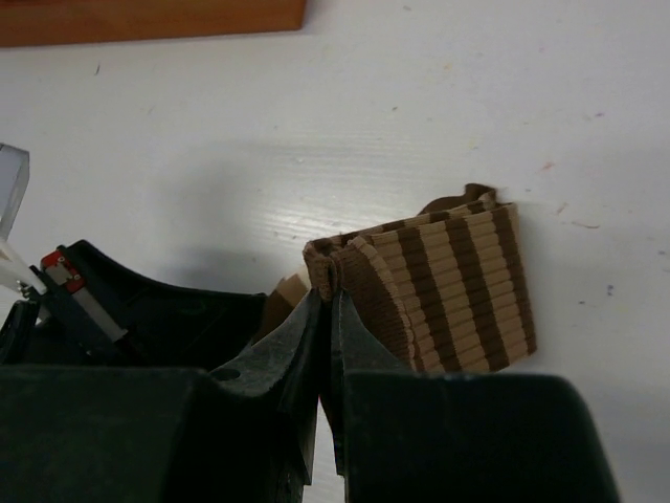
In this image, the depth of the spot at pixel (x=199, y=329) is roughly 9.3 inches.
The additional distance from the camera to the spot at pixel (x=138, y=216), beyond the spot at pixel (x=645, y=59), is 3.5 inches.
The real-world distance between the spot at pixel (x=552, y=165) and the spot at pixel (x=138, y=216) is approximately 11.9 inches.
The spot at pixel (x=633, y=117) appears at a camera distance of 9.3 inches.
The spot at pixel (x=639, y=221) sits 9.0 inches from the camera.
